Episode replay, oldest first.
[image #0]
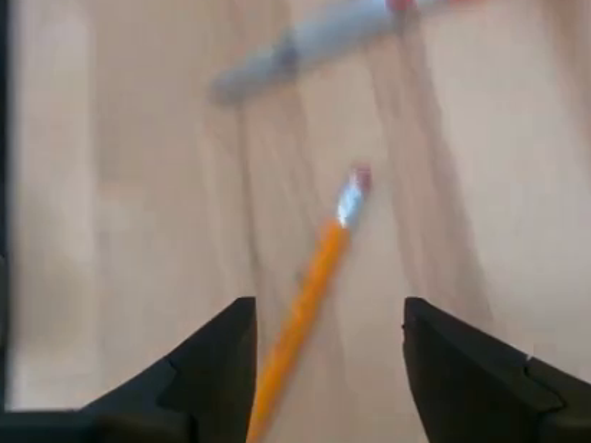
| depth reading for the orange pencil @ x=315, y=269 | 6.3 inches |
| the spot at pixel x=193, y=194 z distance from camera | 7.2 inches |
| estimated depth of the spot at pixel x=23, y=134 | 8.6 inches |
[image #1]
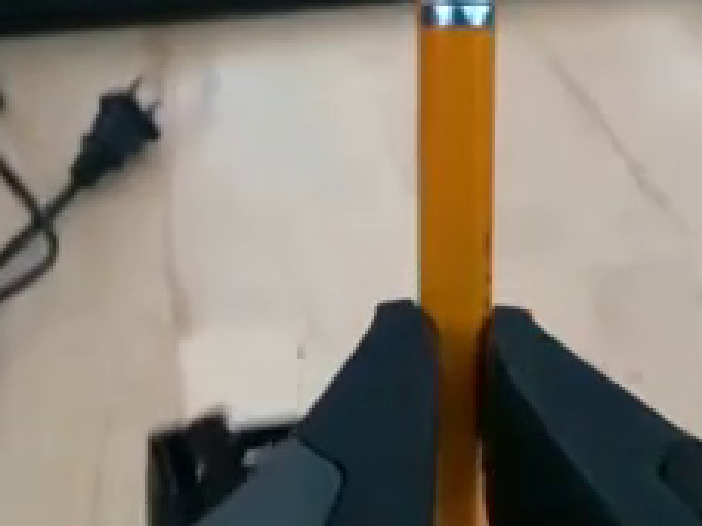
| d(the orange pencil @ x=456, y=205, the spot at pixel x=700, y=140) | 13.2 inches |
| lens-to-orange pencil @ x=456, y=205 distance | 4.1 inches |
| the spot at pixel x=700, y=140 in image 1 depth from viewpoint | 16.0 inches |
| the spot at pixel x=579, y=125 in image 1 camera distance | 16.3 inches |
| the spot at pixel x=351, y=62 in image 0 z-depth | 7.0 inches |
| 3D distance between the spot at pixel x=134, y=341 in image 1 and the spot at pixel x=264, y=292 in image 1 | 1.8 inches |
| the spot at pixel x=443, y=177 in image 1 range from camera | 4.1 inches |
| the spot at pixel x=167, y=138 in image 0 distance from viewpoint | 7.6 inches |
